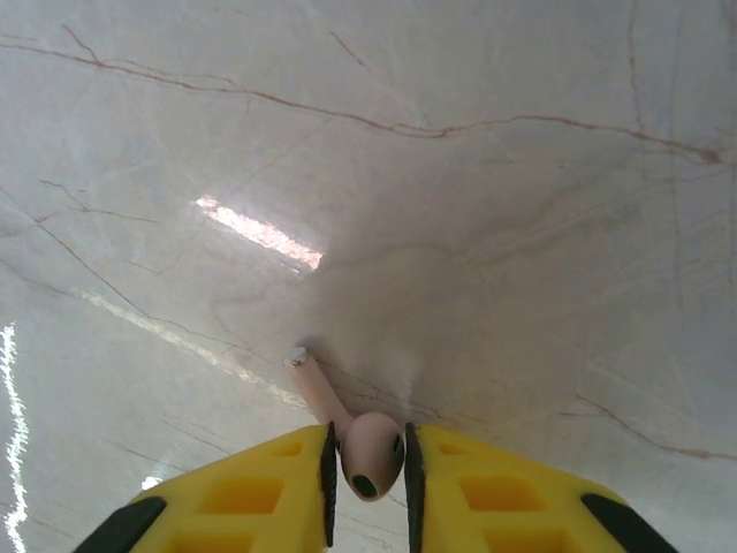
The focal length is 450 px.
(1) If you stretched a string from the spot at pixel (x=508, y=42) straight to the table near (x=518, y=173), how long would it be?
Solution: Around 1.8 cm.
(2) Please compute the straight-line distance between the spot at pixel (x=716, y=310) and the spot at pixel (x=206, y=462).
Solution: It comes to 11.6 cm.
(3) How much distance separates the camera from the spot at pixel (x=716, y=310)?
Solution: It's 6.9 cm away.
(4) Give me the range from the camera to the table near (x=518, y=173).
Solution: 6.8 cm, roughly.
(5) the camera and the spot at pixel (x=508, y=42) less than 10 cm apart? True or false?
Solution: True
